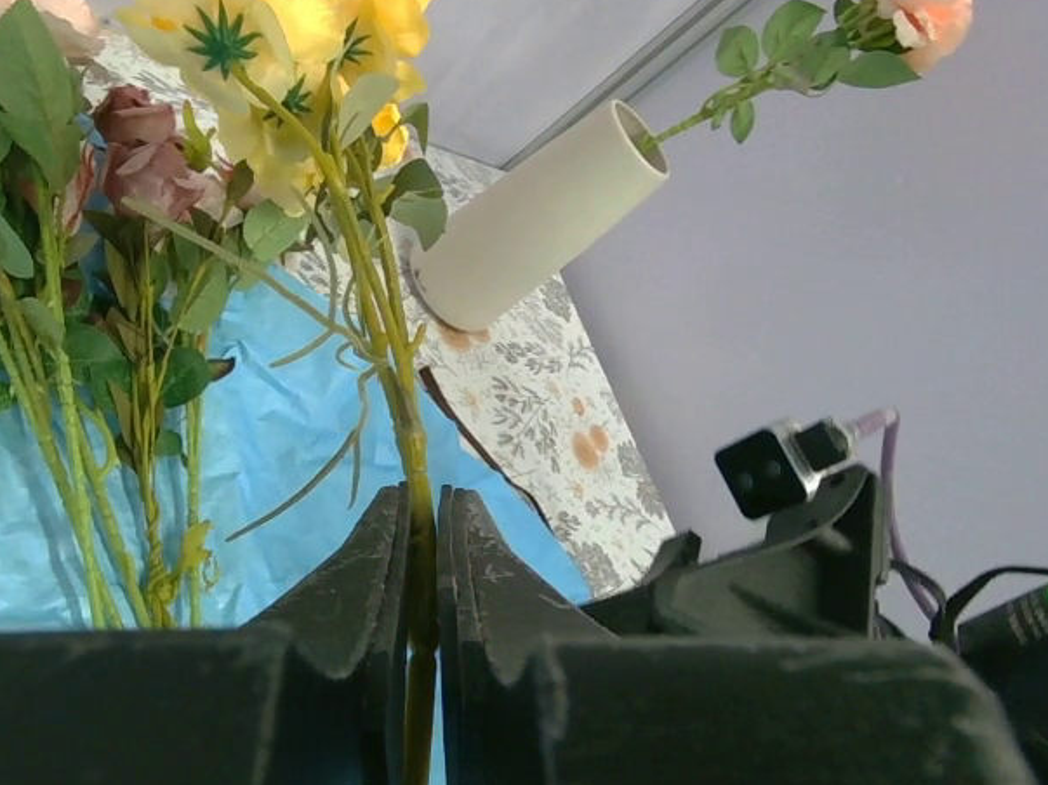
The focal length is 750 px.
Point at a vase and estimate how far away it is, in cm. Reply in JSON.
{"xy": [541, 214], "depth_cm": 57.2}
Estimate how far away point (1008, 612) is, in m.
0.299
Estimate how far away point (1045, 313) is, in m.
0.610
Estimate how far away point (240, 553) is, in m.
0.402
